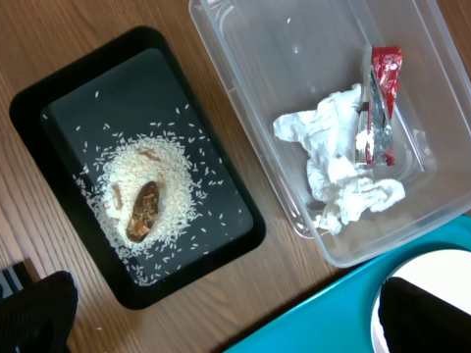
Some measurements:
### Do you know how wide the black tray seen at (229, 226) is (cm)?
Around 19.3 cm, I'd say.

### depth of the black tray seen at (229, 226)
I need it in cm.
Around 38.9 cm.

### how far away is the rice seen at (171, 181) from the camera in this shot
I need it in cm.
37.8 cm from the camera.

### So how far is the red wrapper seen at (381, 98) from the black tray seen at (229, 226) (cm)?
It's about 22.1 cm.

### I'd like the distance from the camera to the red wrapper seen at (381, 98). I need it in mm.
Maybe 333 mm.

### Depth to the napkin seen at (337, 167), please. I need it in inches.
It's roughly 13.3 in from the lens.

